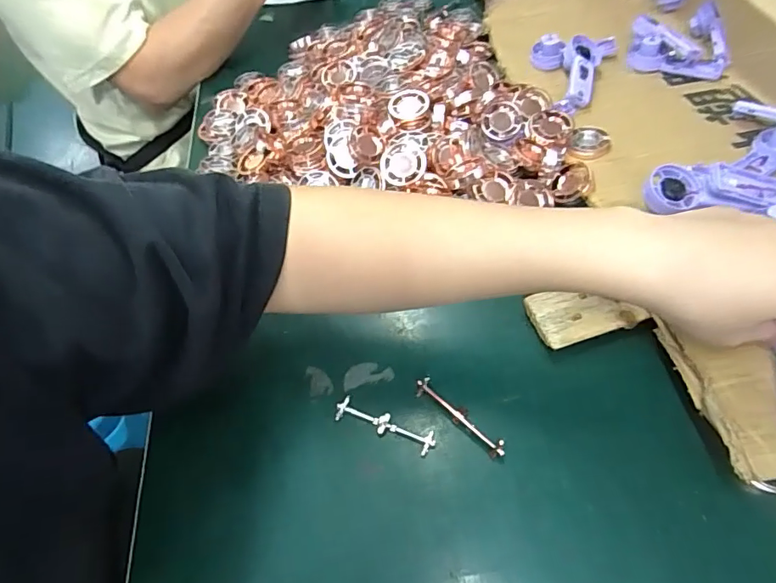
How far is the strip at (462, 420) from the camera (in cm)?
32.8
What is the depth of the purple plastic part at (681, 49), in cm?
53.5
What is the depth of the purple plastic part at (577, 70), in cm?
52.5
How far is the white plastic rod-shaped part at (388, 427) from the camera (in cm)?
33.4
